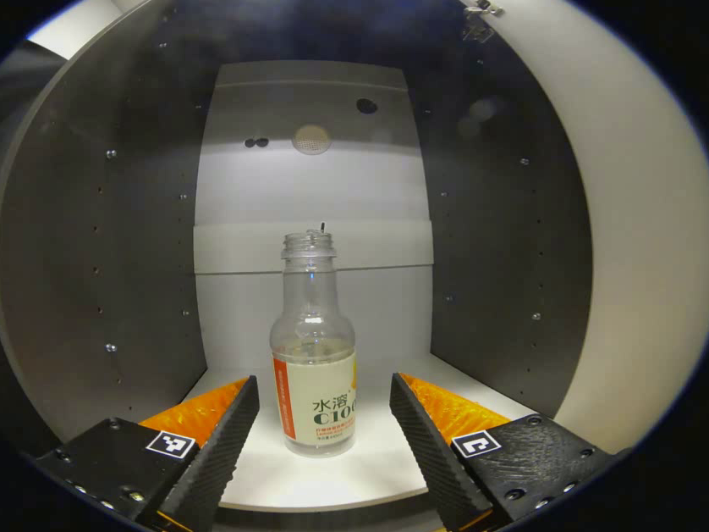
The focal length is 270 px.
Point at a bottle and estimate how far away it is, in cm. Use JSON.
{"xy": [313, 339], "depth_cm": 16.7}
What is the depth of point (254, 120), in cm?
35.6
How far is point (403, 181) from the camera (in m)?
0.39
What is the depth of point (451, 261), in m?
0.34
